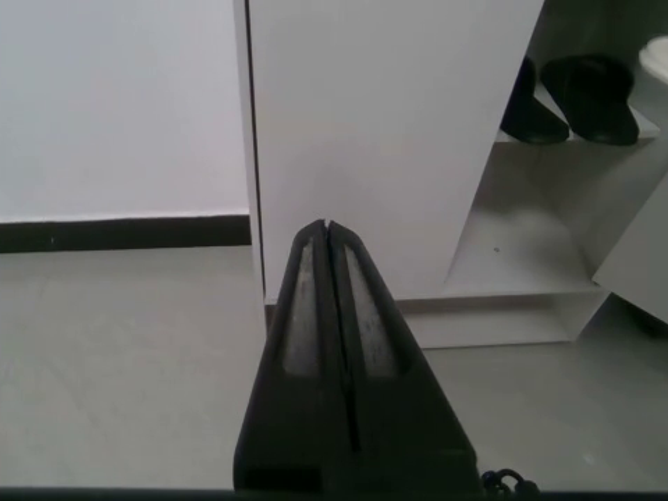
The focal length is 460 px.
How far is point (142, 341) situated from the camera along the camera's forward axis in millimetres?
751

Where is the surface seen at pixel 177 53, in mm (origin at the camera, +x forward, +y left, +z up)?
(659, 233, 292)

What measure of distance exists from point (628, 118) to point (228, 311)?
0.651 meters

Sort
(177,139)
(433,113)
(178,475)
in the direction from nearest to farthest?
(433,113), (178,475), (177,139)

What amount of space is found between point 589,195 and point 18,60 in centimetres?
89.0

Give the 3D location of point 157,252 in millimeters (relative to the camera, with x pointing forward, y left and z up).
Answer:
(889, 355, -4)

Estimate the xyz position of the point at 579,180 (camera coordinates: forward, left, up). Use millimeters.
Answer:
(776, -393, 113)

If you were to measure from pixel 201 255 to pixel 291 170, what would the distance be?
47.8 centimetres

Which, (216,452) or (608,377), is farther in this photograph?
(608,377)

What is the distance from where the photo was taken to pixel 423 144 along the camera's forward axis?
1.612 ft

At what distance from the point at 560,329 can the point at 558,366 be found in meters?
0.064

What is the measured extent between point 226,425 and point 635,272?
24.44 inches

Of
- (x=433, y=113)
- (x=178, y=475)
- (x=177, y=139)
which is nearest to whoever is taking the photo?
(x=433, y=113)

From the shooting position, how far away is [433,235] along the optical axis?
23.25 inches

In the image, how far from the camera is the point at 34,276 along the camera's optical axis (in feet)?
2.695

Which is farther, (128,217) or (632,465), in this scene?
(128,217)

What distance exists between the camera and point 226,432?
2.166 ft

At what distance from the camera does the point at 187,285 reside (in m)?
0.838

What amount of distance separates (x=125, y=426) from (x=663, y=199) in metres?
0.790

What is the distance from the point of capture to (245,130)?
1.422 feet

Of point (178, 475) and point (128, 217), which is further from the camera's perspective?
point (128, 217)

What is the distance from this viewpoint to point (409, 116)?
1.523 ft

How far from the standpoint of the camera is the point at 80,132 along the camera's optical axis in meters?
0.718
